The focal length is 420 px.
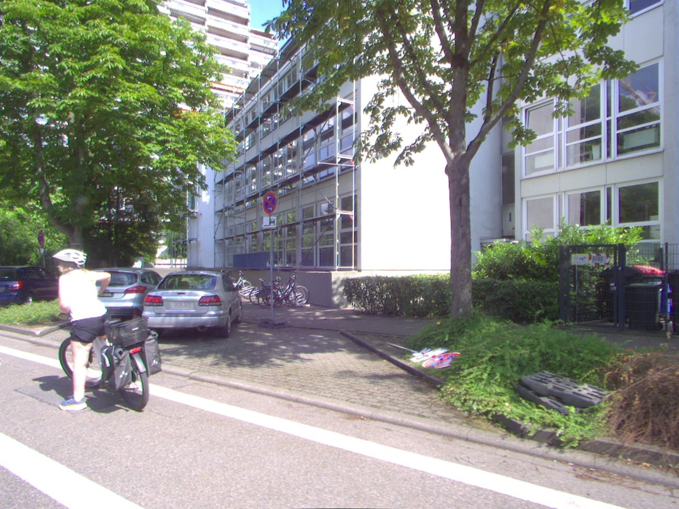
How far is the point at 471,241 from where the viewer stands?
713 cm

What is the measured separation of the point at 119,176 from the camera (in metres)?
14.6

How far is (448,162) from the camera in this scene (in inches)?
281

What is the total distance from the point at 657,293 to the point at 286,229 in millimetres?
16196

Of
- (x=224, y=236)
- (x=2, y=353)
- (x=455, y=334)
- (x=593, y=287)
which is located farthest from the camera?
(x=224, y=236)

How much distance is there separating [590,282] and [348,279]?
761 cm

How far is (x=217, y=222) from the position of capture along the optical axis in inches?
1225

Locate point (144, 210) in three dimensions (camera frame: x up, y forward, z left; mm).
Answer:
(1956, 19347, 9053)

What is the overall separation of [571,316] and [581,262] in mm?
1294

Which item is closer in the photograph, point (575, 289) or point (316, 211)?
point (575, 289)

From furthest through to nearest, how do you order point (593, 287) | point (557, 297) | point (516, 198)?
point (516, 198)
point (593, 287)
point (557, 297)

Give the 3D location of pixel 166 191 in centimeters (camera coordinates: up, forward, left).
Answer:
(233, 1621, 671)

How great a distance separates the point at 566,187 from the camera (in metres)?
16.0

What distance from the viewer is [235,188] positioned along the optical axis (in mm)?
29740

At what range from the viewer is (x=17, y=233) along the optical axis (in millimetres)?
29931

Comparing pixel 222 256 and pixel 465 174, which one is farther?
pixel 222 256

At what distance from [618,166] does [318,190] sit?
10.8 metres

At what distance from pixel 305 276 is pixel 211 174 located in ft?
57.2

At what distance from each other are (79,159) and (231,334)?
8.84 metres

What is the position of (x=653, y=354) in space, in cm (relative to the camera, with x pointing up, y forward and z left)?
(-170, 733, -555)

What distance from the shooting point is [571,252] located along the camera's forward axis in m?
10.1

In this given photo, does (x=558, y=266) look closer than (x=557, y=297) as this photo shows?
No

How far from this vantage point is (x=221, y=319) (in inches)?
332
